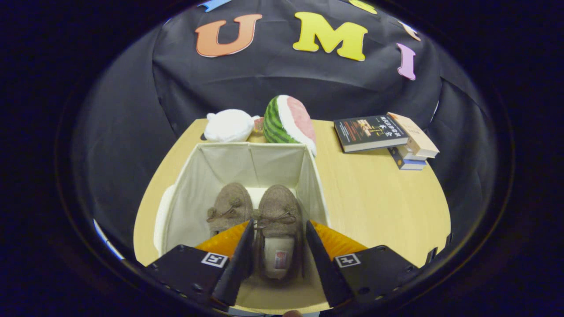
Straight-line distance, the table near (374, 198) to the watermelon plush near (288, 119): 344 mm.
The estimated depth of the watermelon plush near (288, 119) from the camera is 350 mm.
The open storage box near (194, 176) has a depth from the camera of 196 mm.
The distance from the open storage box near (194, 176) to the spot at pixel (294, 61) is 639 mm.
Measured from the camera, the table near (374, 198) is 329 mm away.
